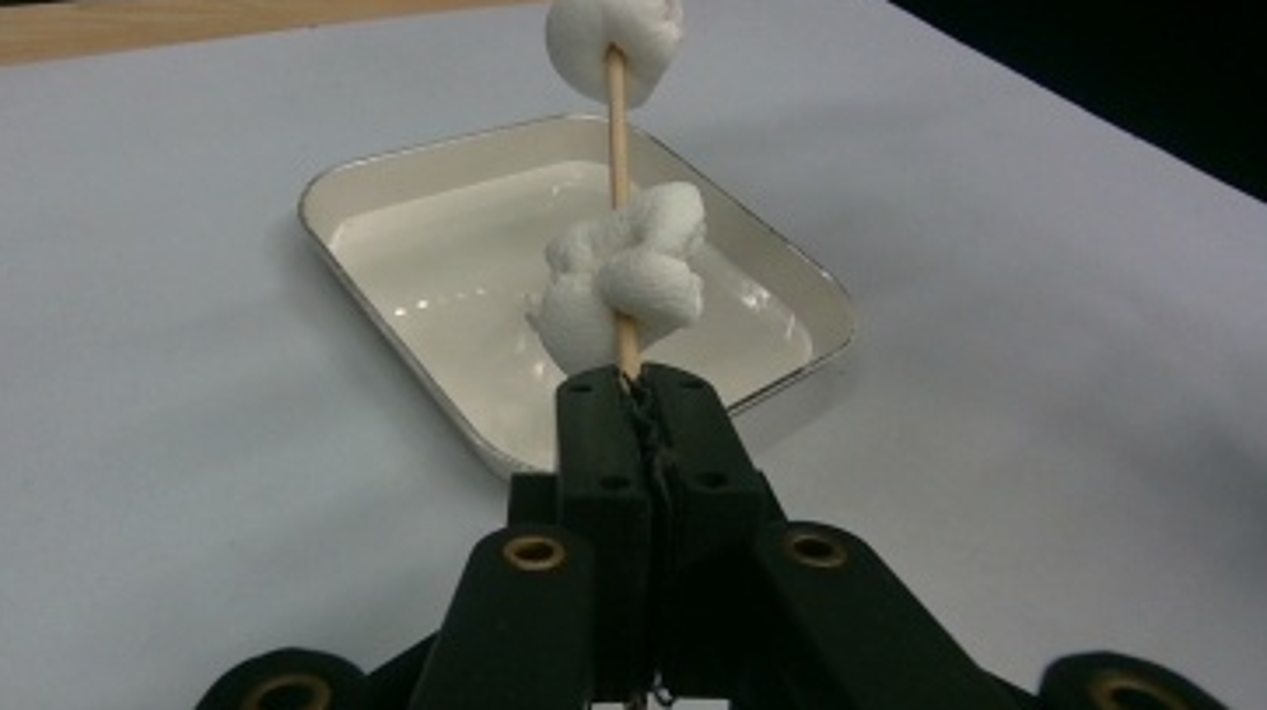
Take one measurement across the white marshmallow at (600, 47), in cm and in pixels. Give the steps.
Actual size ≈ 3.0 cm
Opposite edges: (547, 47), (677, 47)
Size in the image = 677 - 547 = 130 px
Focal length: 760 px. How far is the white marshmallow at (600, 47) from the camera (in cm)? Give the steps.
Depth = focal length · actual size / size in the image = 760 · 3.0 / 130 = 17.5 cm
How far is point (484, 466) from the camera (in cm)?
21.2
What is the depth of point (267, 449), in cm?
20.4
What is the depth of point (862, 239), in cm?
32.5
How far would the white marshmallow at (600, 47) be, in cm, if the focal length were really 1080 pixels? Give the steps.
Depth = focal length · actual size / size in the image = 1080 · 3.0 / 130 = 24.9 cm
